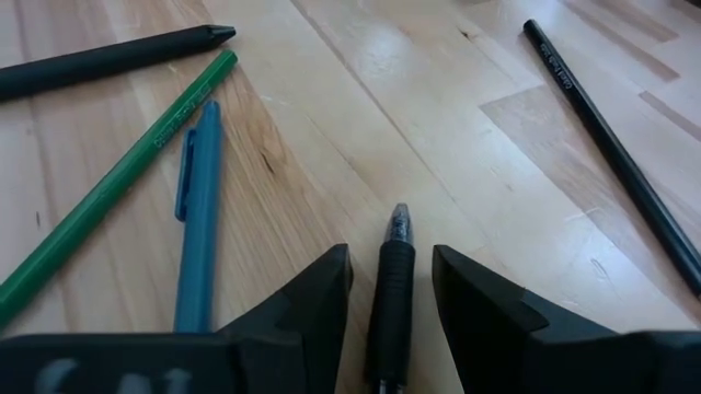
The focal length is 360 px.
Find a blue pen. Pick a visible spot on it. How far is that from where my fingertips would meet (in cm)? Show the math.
Where the fingertips would meet: pixel (387, 262), depth ≈ 11.0 cm
Blue pen: pixel (197, 219), depth ≈ 8.4 cm
Forward = object depth − fingertip depth = 8.4 − 11.0 = -2.6 cm
Right of the fingertips ≈ -4.7 cm
Down from the fingertips ≈ -1.4 cm
Distance = √(forward² + right² + down²) = √((-2.6)² + (-4.7)² + (-1.4)²) = 5.6 cm
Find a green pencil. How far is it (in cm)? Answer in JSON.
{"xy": [110, 187], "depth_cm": 8.6}
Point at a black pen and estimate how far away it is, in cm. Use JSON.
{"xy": [391, 296], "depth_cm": 8.3}
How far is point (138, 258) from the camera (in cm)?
8.1
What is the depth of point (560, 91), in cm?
14.2
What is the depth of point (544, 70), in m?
0.147
